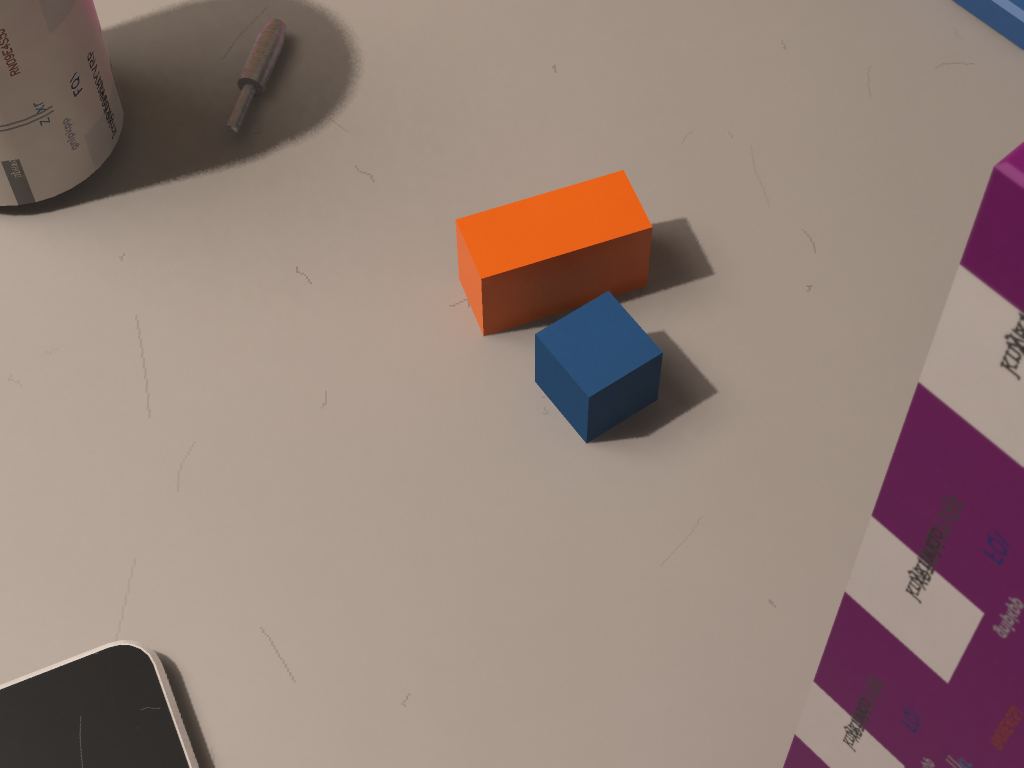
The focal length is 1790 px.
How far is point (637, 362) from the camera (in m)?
0.470
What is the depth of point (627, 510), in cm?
47.4
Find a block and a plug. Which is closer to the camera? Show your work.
Block: pixel (597, 366), depth ~ 46.9 cm
Plug: pixel (257, 70), depth ~ 54.6 cm
Compare the depths: 46.9 < 54.6
Closer: block
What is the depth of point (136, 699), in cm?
43.9
